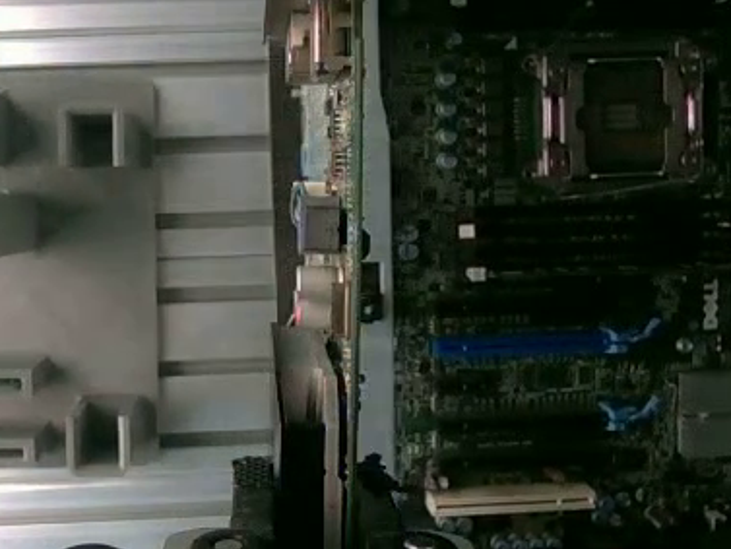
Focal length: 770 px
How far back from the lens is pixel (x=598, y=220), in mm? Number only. 409
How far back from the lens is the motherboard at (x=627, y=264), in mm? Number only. 414
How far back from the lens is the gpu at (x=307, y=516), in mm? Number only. 133
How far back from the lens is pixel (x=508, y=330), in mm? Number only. 410
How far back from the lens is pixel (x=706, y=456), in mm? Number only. 428
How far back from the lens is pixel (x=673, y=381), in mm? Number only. 426
